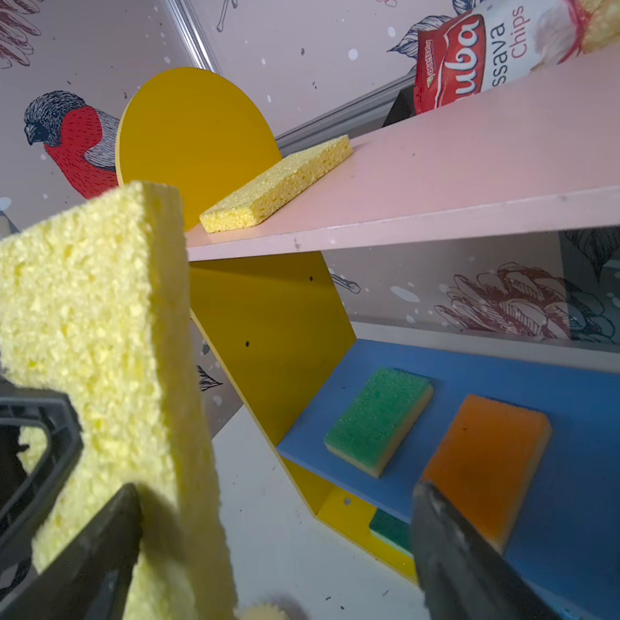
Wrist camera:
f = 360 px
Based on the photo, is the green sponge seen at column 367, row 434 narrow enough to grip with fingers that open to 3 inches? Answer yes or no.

yes

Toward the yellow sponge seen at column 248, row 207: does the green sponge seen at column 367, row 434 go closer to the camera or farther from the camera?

closer

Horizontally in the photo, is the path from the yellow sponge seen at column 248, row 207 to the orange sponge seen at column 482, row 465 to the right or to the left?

right

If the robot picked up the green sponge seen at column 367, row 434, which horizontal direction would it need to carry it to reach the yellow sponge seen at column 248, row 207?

left

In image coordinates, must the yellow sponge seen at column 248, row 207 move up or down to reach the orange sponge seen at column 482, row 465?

down

